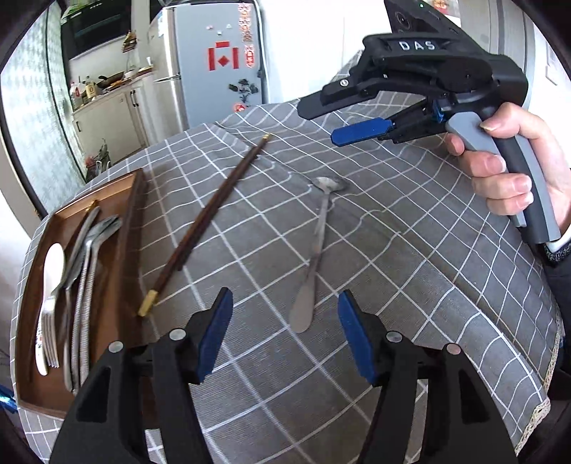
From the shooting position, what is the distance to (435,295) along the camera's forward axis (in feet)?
0.440

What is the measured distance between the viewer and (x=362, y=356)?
0.073m

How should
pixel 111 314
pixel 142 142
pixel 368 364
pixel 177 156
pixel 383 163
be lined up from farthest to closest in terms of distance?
1. pixel 142 142
2. pixel 177 156
3. pixel 383 163
4. pixel 111 314
5. pixel 368 364

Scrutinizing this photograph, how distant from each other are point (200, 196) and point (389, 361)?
8.64 inches

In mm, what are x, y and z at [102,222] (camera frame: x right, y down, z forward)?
(-180, -13, 163)

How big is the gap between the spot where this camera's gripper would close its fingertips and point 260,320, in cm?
2.4

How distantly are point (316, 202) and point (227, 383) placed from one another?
0.557ft

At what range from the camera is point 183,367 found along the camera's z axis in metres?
0.060

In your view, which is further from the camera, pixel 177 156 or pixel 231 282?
pixel 177 156

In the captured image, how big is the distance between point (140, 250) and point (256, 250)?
110 mm

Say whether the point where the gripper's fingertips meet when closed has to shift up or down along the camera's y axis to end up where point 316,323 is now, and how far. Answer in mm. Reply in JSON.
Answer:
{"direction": "down", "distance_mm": 20}

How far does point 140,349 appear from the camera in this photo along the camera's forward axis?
6.8 cm

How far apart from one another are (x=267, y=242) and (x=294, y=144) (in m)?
0.188

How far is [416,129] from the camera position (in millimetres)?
151

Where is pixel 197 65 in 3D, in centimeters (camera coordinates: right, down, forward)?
(-31.1, -62.0, 57.2)

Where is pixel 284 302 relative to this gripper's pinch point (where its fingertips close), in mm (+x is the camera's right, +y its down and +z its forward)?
(1, 9, 9)

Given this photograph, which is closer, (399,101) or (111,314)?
(111,314)

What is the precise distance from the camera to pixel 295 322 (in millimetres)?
130

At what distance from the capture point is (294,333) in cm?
12.5

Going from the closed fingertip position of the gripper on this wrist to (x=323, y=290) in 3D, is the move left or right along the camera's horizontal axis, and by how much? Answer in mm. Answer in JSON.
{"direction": "right", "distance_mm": 28}

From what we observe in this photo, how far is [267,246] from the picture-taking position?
17.2 cm

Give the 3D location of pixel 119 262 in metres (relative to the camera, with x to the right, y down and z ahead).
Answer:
(-0.123, 0.019, 0.130)

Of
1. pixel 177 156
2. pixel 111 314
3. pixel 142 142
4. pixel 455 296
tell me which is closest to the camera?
pixel 111 314

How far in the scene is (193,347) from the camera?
6.9 cm

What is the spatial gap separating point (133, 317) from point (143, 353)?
0.237 ft

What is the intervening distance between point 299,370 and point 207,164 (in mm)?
256
